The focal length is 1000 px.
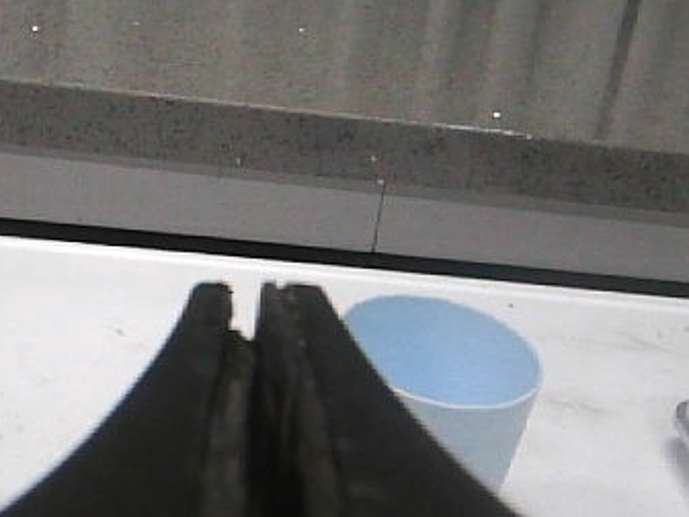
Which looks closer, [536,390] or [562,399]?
[536,390]

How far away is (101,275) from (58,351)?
0.259 feet

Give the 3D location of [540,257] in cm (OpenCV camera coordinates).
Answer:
(12.0, -0.2, 63.8)

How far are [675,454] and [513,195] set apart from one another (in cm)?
18.1

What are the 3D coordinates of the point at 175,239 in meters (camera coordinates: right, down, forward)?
(-0.102, -0.011, 0.606)

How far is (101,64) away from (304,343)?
52.0cm

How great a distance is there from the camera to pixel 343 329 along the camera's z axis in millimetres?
113

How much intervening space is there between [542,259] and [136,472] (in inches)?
22.68

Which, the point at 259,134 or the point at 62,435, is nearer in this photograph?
the point at 62,435

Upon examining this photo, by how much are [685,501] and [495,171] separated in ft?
0.691

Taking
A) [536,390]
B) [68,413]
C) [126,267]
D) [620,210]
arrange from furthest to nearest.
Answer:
1. [620,210]
2. [126,267]
3. [68,413]
4. [536,390]

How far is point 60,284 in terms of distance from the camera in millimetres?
543

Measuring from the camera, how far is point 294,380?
0.331ft

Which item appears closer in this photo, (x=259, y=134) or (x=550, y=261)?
(x=259, y=134)

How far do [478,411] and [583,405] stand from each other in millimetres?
188

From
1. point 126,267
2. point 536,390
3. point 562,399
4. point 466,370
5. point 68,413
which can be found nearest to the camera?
point 536,390

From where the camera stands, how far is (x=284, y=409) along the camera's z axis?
10.4 cm

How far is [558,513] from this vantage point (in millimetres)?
443

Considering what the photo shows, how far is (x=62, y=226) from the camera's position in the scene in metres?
0.595

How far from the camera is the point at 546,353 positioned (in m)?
0.561

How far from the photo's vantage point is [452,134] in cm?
58.3

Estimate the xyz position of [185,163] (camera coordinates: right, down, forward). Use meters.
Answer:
(-0.092, -0.055, 0.578)

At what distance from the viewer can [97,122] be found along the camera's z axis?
56.0cm
